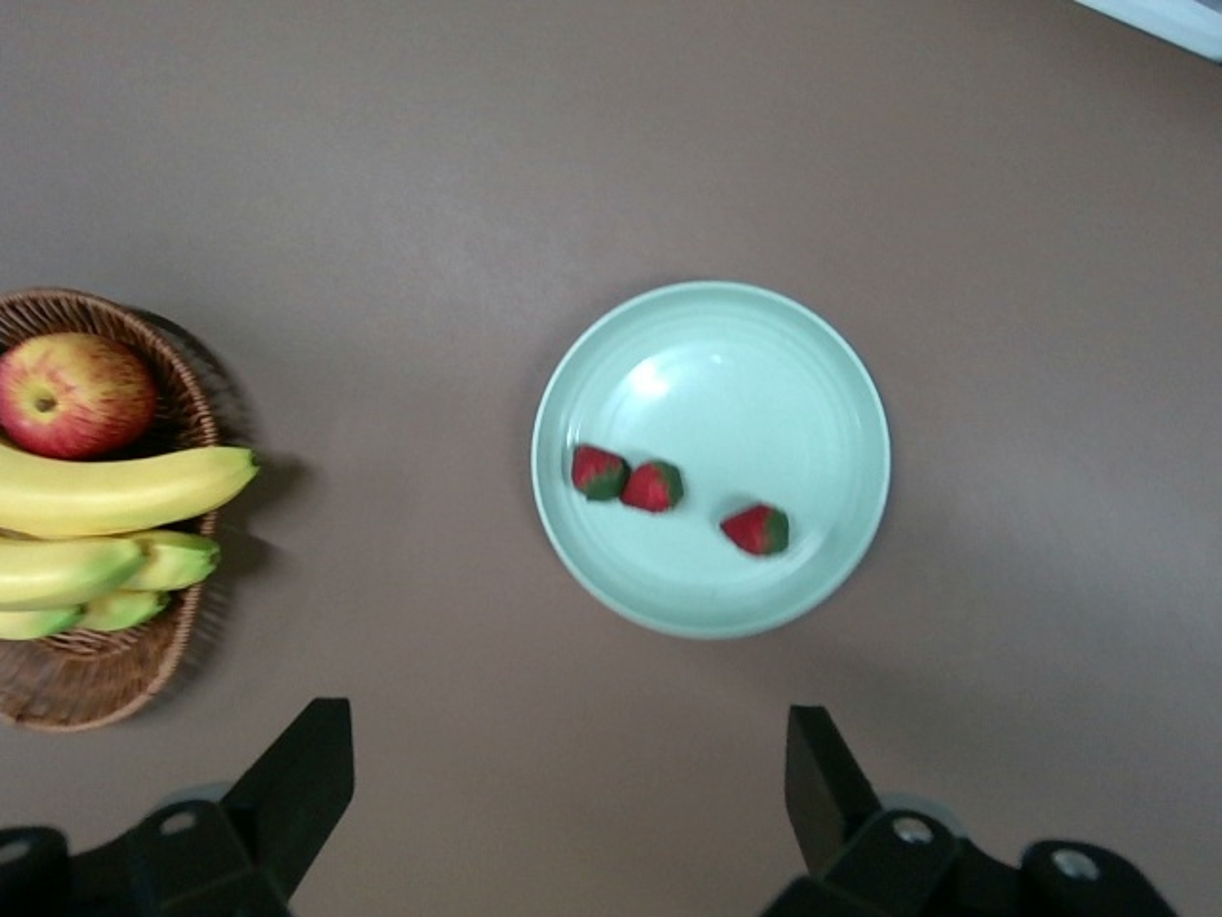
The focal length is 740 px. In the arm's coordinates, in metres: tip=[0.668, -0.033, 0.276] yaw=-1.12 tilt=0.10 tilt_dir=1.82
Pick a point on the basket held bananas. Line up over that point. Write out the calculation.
Basket held bananas: at (117, 491)
Where the gripper would land: (645, 539)
Error right in the picture ~ -0.280 m
Error up in the picture ~ 0.038 m
Picture right, in the arm's axes = (cos(yaw), sin(yaw)) = (cos(-1.12), sin(-1.12)) = (0.436, -0.900)
Picture up, in the arm's axes = (-sin(yaw), cos(yaw)) = (0.900, 0.436)
Move = error right * picture right + error up * picture up = -0.280 * (0.436, -0.900) + 0.038 * (0.900, 0.436) = (-0.088, 0.269) m
Target = tip + move = (0.668, -0.033) + (-0.088, 0.269) = (0.580, 0.236) m
Distance to move = sqrt((-0.088)**2 + 0.269**2) = 0.283 m
Lined up before moving (within 0.02 m)? 0.283 >= 0.02, so no
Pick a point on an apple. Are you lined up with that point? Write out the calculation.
Apple: at (73, 392)
Where the gripper would land: (645, 539)
Error right in the picture ~ -0.305 m
Error up in the picture ~ 0.092 m
Picture right, in the arm's axes = (cos(yaw), sin(yaw)) = (cos(-1.12), sin(-1.12)) = (0.436, -0.900)
Picture up, in the arm's axes = (-sin(yaw), cos(yaw)) = (0.900, 0.436)
Move = error right * picture right + error up * picture up = -0.305 * (0.436, -0.900) + 0.092 * (0.900, 0.436) = (-0.050, 0.315) m
Target = tip + move = (0.668, -0.033) + (-0.050, 0.315) = (0.618, 0.282) m
Distance to move = sqrt((-0.050)**2 + 0.315**2) = 0.319 m
Lined up (within 0.02 m)? 0.319 >= 0.02, so no
